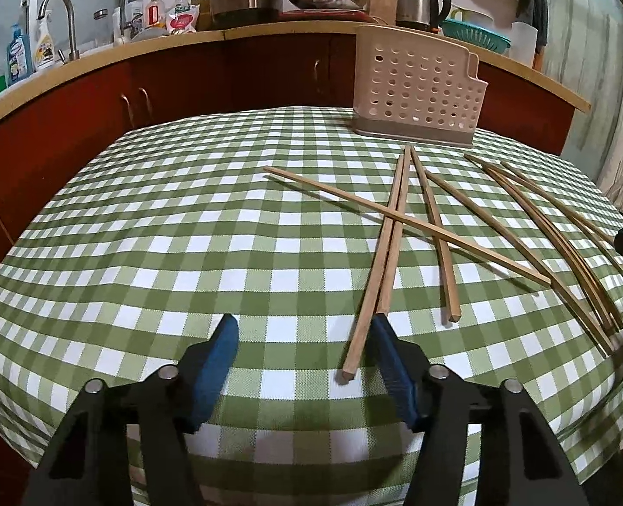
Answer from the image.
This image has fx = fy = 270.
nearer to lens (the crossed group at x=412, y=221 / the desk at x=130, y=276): the desk
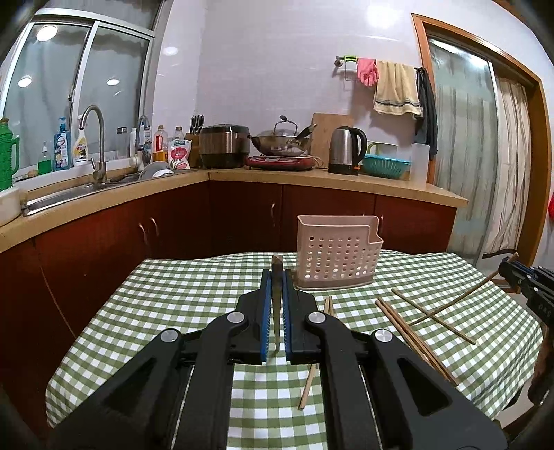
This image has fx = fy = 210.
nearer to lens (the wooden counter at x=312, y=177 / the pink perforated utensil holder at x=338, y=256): the pink perforated utensil holder
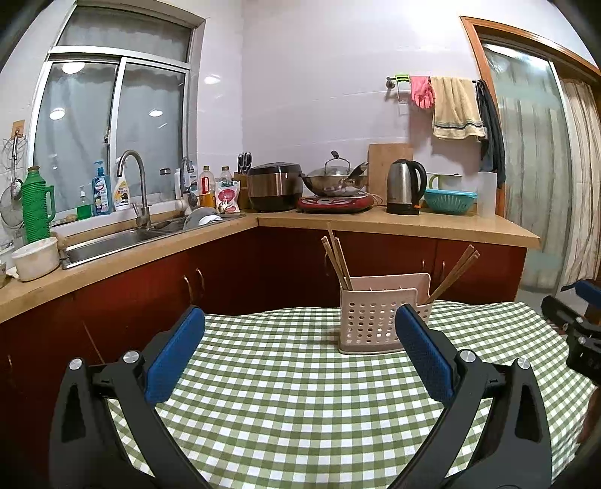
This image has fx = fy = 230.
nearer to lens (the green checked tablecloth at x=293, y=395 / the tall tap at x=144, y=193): the green checked tablecloth
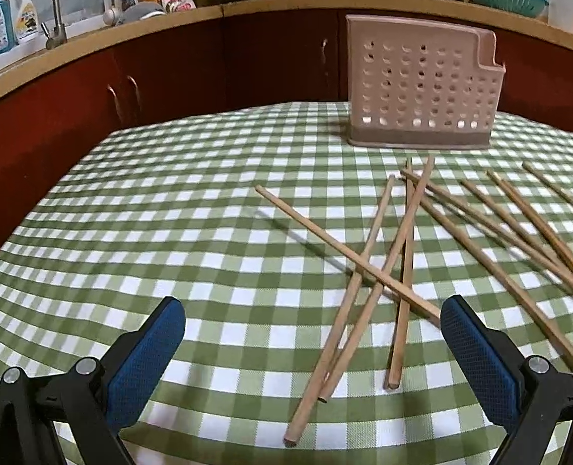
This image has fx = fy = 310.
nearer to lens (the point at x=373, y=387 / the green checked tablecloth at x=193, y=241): the point at x=373, y=387
